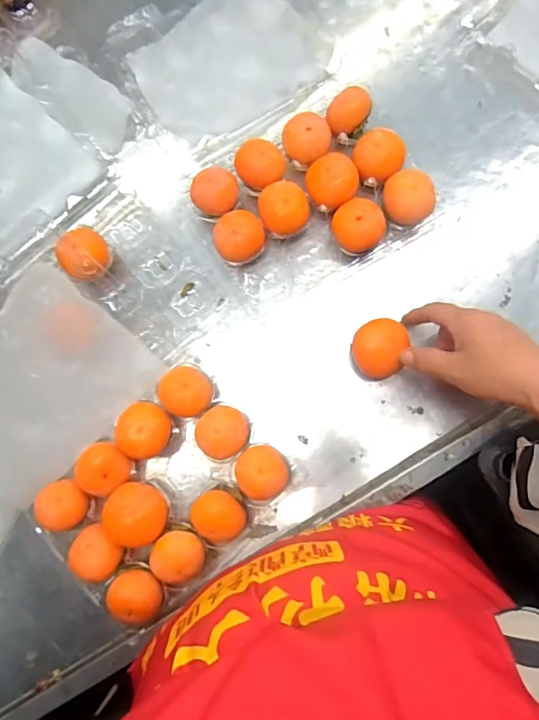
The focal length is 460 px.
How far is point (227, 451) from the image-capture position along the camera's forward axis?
16.64 inches

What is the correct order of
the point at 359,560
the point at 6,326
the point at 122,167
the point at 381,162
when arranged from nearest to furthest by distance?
the point at 359,560 < the point at 6,326 < the point at 381,162 < the point at 122,167

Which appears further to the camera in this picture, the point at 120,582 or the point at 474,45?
the point at 474,45

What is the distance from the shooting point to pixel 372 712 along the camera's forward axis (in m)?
0.171

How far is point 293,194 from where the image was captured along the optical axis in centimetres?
44.4

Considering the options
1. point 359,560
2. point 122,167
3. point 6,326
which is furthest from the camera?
point 122,167

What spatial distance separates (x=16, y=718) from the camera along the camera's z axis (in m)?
0.433

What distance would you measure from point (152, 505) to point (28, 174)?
359 millimetres

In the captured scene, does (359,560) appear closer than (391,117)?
Yes

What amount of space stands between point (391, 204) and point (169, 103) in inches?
10.46

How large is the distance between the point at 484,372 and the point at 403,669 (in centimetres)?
22.8

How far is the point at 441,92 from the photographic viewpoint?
487 millimetres

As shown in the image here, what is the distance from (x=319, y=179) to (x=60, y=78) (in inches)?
11.64

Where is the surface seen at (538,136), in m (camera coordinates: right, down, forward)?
(0.278, -0.231, 0.477)

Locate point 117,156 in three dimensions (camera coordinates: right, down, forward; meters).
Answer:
(-0.162, -0.217, 0.493)

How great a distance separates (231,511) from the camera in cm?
42.7

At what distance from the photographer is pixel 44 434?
44.6 centimetres

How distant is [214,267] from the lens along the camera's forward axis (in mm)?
481

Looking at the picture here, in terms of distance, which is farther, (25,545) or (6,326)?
(25,545)

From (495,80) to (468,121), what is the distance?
5.1 centimetres

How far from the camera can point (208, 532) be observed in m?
0.420

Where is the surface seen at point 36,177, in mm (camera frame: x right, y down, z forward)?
(-242, -189, 479)

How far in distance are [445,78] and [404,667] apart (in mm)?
533
